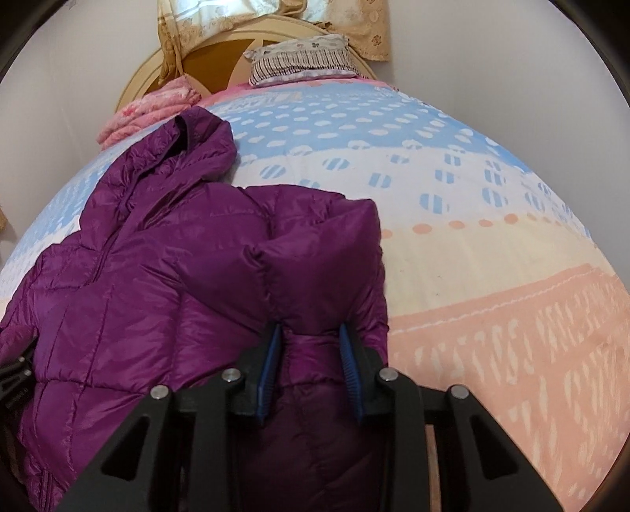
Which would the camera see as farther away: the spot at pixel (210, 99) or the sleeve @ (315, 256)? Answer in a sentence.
Between the sleeve @ (315, 256) and the spot at pixel (210, 99), the one that lies farther from the camera is the spot at pixel (210, 99).

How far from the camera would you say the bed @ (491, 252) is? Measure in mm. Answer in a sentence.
From the lens, the bed @ (491, 252) is about 135 mm away.

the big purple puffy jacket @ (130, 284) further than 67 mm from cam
Yes

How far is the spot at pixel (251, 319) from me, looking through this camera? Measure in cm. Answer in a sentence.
The spot at pixel (251, 319) is at a depth of 11.5 cm.

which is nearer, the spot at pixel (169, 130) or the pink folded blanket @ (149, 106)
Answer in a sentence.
When the spot at pixel (169, 130) and the pink folded blanket @ (149, 106) are compared by distance to the camera, the closer is the spot at pixel (169, 130).

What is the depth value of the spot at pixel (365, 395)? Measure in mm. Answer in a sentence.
In camera coordinates, the spot at pixel (365, 395) has a depth of 70 mm.

